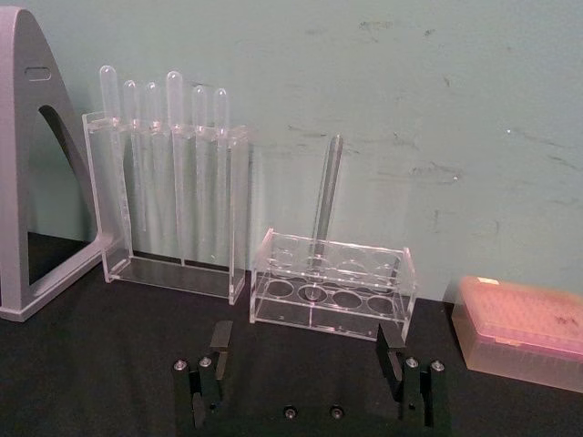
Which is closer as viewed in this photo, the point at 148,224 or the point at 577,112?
the point at 577,112

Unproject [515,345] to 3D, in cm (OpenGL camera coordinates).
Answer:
(19.4, -10.9, -30.6)

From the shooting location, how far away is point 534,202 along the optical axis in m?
0.361

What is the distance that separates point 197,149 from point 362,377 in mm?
285

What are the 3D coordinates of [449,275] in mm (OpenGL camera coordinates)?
(185, -65, -411)

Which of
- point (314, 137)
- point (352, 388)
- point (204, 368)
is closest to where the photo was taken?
point (204, 368)

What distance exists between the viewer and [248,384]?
11.63 inches

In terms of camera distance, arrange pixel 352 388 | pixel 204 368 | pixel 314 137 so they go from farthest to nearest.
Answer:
pixel 314 137
pixel 352 388
pixel 204 368

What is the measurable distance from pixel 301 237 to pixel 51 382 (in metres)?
0.267

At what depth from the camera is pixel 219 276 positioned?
1.409 ft

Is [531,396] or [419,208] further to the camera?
[419,208]

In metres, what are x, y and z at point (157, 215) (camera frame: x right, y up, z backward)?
(-0.166, 0.004, -0.449)

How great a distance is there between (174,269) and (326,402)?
9.48 inches

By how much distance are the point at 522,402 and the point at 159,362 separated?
12.22 inches

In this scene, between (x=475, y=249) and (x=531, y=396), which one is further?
(x=475, y=249)

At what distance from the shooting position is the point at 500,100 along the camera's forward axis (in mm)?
331

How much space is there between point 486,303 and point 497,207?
102 millimetres

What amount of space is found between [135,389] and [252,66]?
311mm

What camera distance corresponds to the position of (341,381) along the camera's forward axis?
30.8cm

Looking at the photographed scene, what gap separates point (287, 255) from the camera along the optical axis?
427mm

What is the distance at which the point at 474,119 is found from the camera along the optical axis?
34.1cm

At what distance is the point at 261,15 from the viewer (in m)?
0.340

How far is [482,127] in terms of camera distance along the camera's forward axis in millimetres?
343
